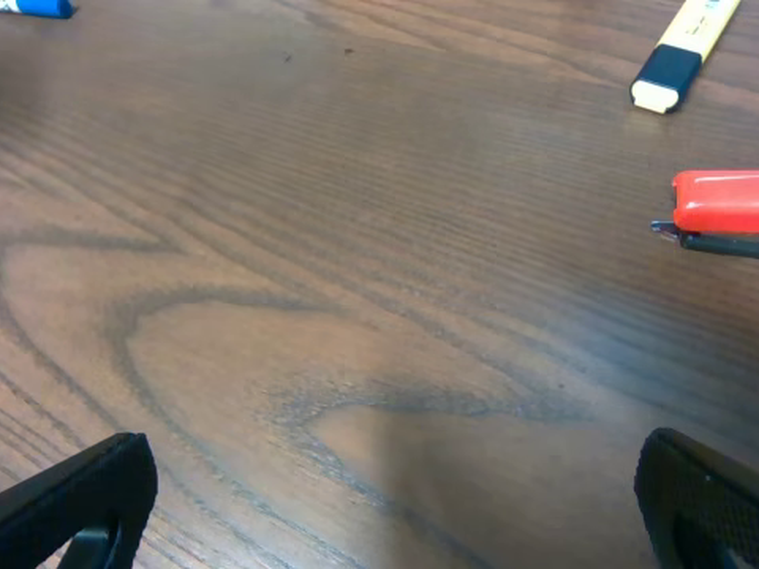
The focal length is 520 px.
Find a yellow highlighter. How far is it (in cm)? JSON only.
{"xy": [664, 79], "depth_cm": 24.9}
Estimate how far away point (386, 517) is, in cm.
17.5
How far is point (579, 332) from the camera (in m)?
0.20
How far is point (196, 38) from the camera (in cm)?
33.7
